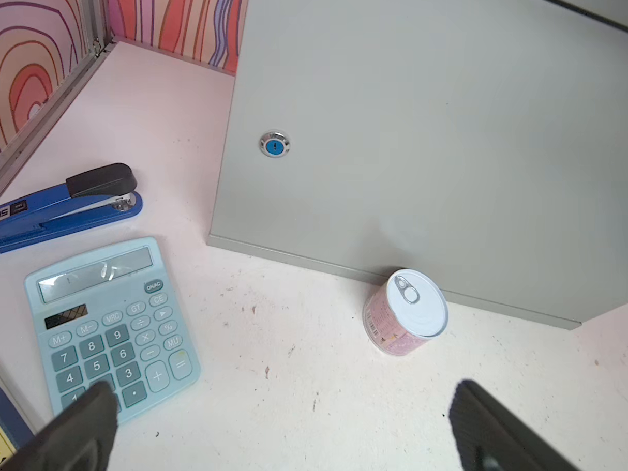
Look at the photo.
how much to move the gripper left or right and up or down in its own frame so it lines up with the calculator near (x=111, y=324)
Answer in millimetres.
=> 157 millimetres left; 151 millimetres down.
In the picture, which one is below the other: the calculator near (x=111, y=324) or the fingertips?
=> The fingertips.
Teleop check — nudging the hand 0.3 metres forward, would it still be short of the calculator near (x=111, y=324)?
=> No.
